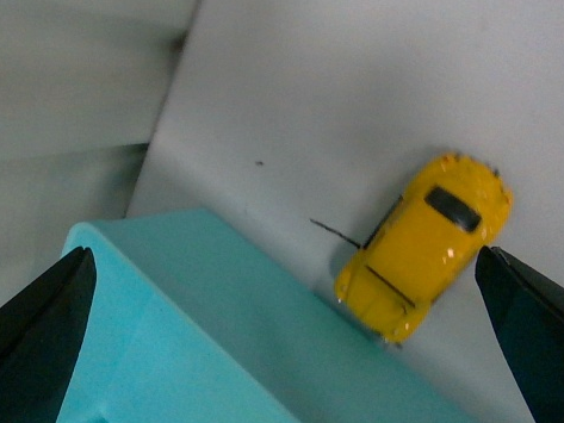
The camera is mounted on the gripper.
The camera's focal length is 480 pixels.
end effector to the yellow beetle toy axial - 8.8 cm
TCP lateral offset to the turquoise bin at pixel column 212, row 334 - 1.9 cm left
L/R of the yellow beetle toy w.r.t. gripper - right
the turquoise bin vertical offset from gripper line, tool frame - 10.5 cm down
TCP to the turquoise bin along tool axis - 6.3 cm
